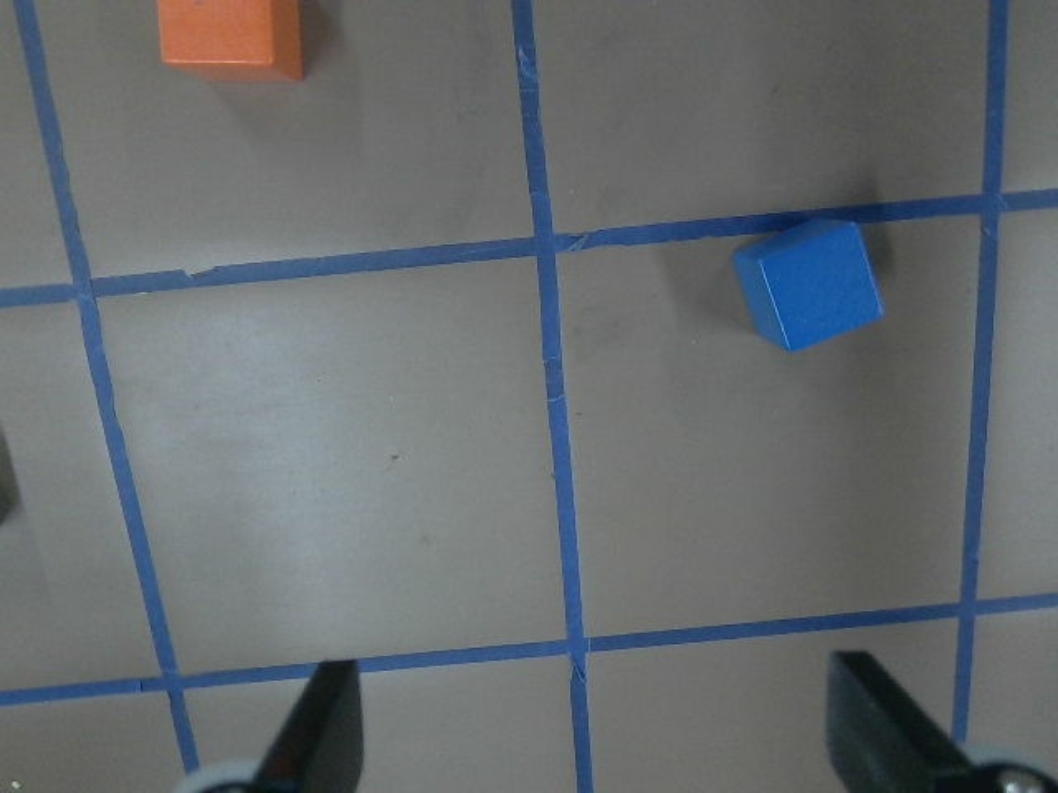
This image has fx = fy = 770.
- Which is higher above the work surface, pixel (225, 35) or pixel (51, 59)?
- pixel (225, 35)
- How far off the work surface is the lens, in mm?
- about 417 millimetres
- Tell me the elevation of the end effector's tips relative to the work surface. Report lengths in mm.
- about 276 millimetres
